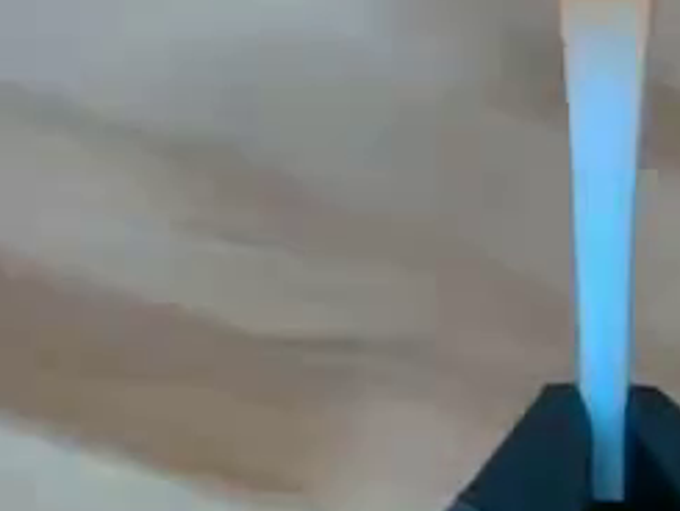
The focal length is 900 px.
In the actual world, the point at [29, 295] is how far from the point at [242, 220] in inches? Answer: 1.6 in.
Now find how far the point at [537, 262] is from the point at [389, 479]. (in inches) Answer: 2.0 in.
How far would I have to move to get from the point at [603, 462] to the point at [598, 434] in a straight line in inches? Answer: 0.1 in.
